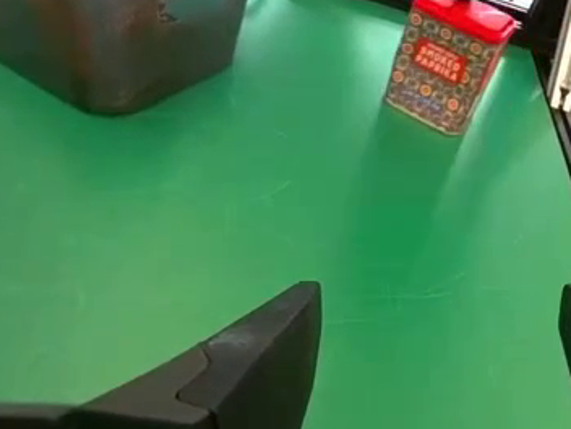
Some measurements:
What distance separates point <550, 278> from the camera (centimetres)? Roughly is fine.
28 centimetres
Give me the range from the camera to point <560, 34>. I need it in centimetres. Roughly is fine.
44 centimetres
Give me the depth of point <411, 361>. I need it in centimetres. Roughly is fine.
23 centimetres
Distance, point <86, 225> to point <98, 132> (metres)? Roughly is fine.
0.07 metres
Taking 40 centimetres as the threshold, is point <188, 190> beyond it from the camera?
no
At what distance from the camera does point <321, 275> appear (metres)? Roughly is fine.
0.26 metres
